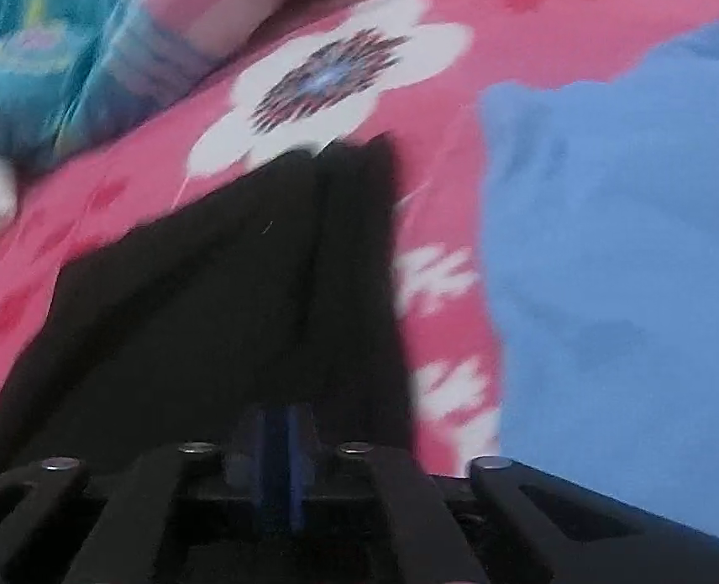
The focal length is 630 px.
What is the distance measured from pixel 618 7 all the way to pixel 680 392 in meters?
0.293

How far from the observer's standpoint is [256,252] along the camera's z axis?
0.279 m

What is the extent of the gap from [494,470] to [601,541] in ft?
0.094

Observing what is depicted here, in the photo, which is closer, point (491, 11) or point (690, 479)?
point (690, 479)

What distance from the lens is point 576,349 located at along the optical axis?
0.551 feet

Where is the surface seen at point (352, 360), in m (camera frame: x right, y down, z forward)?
(-0.002, 0.023, 0.210)

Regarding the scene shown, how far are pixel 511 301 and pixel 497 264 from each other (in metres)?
0.018

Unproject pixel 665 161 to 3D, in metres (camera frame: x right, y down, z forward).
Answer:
(0.107, -0.044, 0.197)

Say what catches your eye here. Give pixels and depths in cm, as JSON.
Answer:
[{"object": "black garment", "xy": [217, 299], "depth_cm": 27.1}]

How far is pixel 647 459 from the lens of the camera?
0.444 ft

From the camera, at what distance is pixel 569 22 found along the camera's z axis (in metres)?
0.352

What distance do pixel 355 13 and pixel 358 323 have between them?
1.351ft

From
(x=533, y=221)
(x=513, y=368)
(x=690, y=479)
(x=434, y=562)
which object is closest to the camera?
(x=434, y=562)

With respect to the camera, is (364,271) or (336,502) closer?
(336,502)

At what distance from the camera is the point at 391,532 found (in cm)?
7.4

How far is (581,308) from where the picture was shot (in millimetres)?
175

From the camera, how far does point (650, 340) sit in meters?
0.154

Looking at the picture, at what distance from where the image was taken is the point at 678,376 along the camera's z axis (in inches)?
5.64
